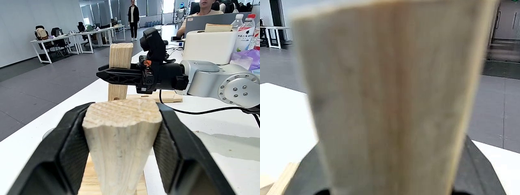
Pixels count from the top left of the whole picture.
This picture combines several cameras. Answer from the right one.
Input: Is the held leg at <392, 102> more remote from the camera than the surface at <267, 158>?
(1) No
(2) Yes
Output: 1
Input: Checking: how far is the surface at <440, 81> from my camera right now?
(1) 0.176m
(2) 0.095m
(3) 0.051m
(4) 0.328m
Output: 3
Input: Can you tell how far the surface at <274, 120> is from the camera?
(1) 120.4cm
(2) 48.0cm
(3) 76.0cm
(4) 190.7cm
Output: 2
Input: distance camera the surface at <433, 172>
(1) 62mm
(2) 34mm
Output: 1
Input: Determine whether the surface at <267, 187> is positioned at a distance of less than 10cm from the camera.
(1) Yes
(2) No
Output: 2
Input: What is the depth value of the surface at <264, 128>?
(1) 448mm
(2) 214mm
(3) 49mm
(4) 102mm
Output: 1
